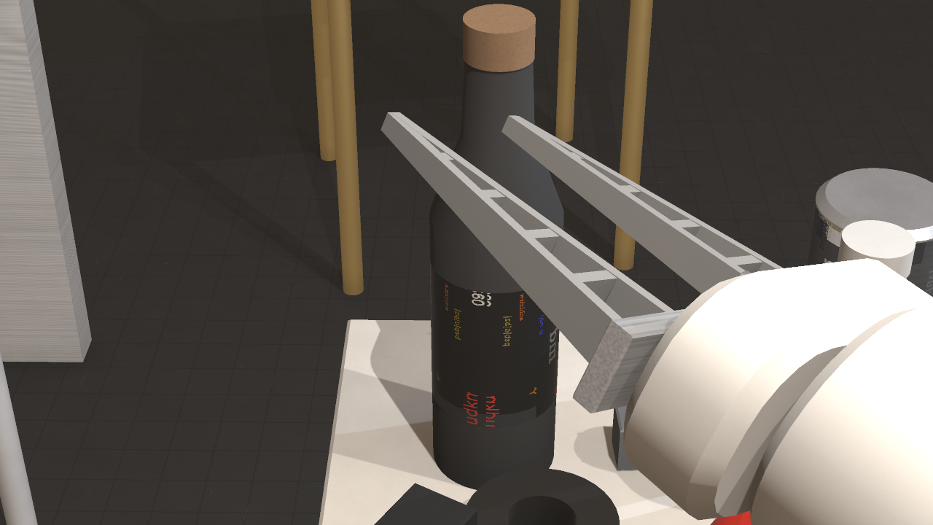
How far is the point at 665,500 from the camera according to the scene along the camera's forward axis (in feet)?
2.285

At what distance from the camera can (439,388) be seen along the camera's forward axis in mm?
687

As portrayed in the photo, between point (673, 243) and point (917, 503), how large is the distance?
105mm

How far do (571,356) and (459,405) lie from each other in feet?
0.422

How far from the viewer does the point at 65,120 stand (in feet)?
7.938

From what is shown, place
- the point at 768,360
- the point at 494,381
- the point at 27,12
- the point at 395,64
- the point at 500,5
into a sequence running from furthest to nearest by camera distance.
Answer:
the point at 395,64 → the point at 27,12 → the point at 494,381 → the point at 500,5 → the point at 768,360

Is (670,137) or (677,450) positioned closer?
(677,450)

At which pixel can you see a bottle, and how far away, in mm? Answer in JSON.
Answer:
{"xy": [475, 292], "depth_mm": 641}

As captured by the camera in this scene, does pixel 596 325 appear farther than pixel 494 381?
No

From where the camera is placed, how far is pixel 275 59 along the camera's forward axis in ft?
8.587

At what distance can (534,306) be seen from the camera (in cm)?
64.9

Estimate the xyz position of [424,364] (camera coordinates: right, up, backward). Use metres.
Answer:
(-0.023, -0.055, -0.786)

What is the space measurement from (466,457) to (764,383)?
438 mm

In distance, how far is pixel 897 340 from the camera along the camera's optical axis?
27.3cm

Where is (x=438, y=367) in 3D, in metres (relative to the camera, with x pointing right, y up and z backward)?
(-0.013, -0.049, -0.681)

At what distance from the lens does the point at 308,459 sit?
1.706 metres

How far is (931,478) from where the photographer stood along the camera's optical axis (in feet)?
0.845

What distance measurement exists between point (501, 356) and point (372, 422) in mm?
115
